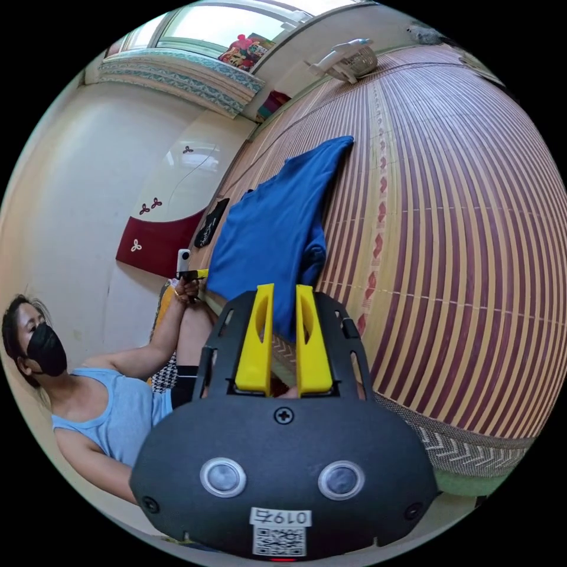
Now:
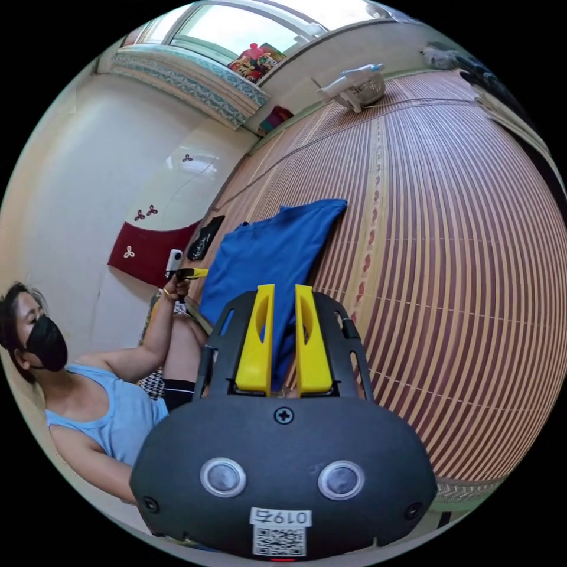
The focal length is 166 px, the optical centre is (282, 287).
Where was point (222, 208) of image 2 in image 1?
[227, 193]
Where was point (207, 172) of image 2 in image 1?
[208, 164]
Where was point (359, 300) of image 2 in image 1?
[381, 220]
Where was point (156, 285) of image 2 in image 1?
[165, 276]
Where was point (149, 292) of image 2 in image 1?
[159, 283]
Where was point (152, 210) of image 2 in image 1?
[156, 203]
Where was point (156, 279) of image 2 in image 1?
[165, 270]
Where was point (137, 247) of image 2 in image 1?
[143, 240]
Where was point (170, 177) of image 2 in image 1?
[172, 170]
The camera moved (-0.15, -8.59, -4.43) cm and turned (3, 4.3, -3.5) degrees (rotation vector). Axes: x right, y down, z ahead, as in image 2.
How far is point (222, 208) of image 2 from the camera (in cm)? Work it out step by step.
Same point in image 1: (227, 193)
Lens distortion: too large to triangulate
Depth: about 132.7 cm
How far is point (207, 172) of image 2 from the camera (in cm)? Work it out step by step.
Same point in image 1: (208, 164)
Lens distortion: too large to triangulate
Depth: about 144.6 cm
